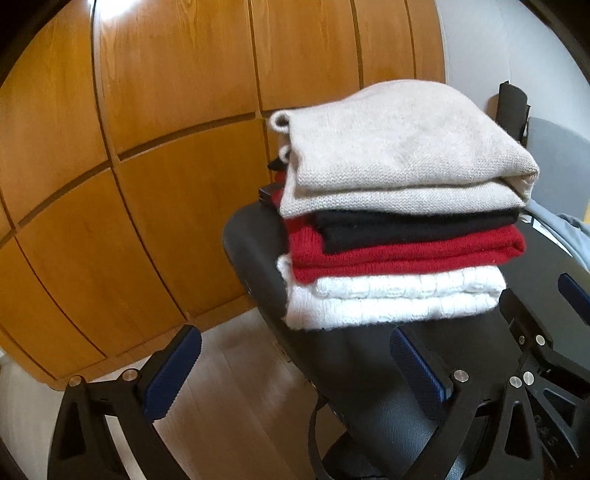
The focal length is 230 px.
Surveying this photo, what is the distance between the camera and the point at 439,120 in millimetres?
107

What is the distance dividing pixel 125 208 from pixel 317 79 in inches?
25.20

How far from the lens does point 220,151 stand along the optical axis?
49.1cm

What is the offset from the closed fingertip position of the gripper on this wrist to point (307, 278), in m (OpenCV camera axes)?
(0.008, -0.022, 0.019)

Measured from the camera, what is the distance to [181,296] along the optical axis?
2.116ft

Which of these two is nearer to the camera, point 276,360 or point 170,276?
point 170,276

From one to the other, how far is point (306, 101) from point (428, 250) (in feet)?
2.057

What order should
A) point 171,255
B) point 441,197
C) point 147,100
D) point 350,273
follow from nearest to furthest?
1. point 441,197
2. point 350,273
3. point 147,100
4. point 171,255

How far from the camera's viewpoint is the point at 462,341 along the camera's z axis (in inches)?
6.07

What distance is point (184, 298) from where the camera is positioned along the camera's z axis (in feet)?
2.148

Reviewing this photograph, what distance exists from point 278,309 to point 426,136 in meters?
0.198

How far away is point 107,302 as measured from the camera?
19.63 inches

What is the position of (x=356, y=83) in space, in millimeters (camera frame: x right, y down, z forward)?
(207, -597, 583)

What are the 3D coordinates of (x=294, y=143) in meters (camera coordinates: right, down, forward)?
(0.000, -0.073, 0.131)

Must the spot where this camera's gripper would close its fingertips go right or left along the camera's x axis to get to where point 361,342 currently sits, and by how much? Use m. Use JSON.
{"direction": "right", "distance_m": 0.052}

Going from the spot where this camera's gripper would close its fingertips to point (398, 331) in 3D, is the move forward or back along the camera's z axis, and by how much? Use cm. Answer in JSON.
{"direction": "back", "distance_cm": 3.4}

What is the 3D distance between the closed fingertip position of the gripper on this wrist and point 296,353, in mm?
74

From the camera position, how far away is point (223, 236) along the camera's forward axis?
1.215 feet

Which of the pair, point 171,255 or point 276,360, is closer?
point 171,255

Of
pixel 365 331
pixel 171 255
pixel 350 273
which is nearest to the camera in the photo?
pixel 350 273

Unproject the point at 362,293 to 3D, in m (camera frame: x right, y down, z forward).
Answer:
(0.045, 0.023, 0.145)

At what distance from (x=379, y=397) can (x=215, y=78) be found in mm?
646

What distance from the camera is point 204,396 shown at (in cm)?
61.2

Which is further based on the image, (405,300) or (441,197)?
(405,300)

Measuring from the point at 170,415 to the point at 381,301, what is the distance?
794 millimetres

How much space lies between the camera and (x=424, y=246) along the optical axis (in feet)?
0.398

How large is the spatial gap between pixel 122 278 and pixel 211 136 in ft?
1.478
